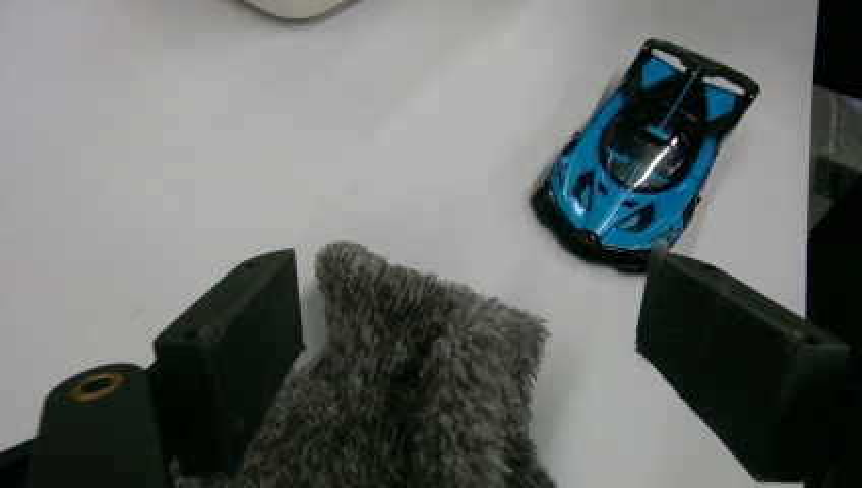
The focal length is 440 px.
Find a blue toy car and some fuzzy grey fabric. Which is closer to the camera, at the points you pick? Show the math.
Blue toy car: at (614, 200), depth: about 20.4 cm
Fuzzy grey fabric: at (399, 413), depth: about 10.9 cm
Comparison: 10.9 < 20.4
Answer: fuzzy grey fabric
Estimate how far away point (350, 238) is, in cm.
20.5
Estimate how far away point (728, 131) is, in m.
0.234
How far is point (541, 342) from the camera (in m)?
0.132
